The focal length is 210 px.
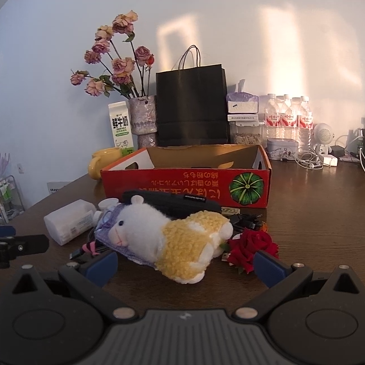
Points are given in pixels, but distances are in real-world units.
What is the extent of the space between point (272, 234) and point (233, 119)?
1.472ft

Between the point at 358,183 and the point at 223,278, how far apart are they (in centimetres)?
48.8

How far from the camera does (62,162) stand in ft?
3.779

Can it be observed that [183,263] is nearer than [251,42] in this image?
Yes

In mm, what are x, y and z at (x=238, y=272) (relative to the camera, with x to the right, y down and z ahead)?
(63, 100, 213)

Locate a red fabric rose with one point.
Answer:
(253,247)

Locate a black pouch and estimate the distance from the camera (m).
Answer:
(171,201), 0.290 m

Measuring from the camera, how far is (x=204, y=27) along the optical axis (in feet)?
2.201

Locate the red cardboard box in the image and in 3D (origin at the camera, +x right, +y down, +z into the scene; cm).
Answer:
(186,182), at (0.6, 0.1, 36.5)

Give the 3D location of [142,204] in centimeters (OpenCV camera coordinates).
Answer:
(-4.7, 2.5, 24.1)

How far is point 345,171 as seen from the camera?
0.504m

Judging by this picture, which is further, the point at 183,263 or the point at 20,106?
the point at 20,106

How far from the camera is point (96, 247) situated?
0.806ft

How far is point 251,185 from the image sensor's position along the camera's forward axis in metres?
0.335

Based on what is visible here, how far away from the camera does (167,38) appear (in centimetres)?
73.0

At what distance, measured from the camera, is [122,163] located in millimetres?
483

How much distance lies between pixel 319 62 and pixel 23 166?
1.978m

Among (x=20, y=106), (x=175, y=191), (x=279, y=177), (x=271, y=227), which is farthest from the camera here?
(x=20, y=106)

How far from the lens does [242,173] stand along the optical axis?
0.331 metres

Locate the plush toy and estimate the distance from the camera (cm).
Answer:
(177,238), 19.3 cm

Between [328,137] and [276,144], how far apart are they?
22.5 cm
